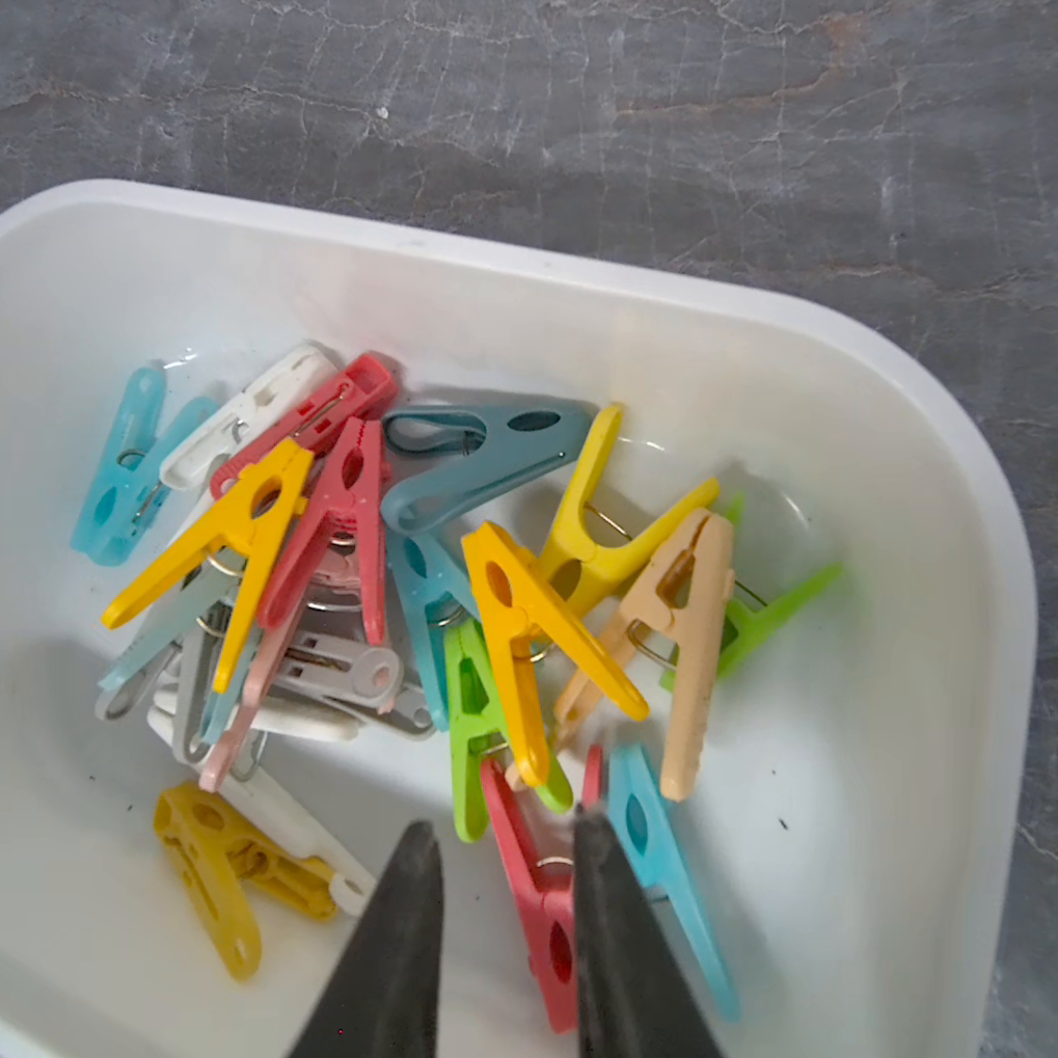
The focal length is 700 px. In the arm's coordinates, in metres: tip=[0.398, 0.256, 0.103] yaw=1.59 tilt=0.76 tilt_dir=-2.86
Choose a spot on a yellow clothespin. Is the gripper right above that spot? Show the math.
Yellow clothespin: pixel (245, 523)
Spot straight below the gripper: (570, 788)
Offset right in the picture ~ -0.077 m
Offset up in the picture ~ 0.057 m
Picture right, in the arm's axes = (cos(yaw), sin(yaw)) = (cos(1.59), sin(1.59)) = (-0.019, 1.000)
Picture up, in the arm's axes = (-sin(yaw), cos(yaw)) = (-1.000, -0.019)
Move = offset right * picture right + offset up * picture up = -0.077 * (-0.019, 1.000) + 0.057 * (-1.000, -0.019) = (-0.056, -0.078) m
Goal = tip + move = (0.398, 0.256) + (-0.056, -0.078) = (0.342, 0.178) m
Distance to move = sqrt((-0.056)**2 + (-0.078)**2) = 0.096 m
Lined up (within 0.02 m)? 0.096 >= 0.02, so no
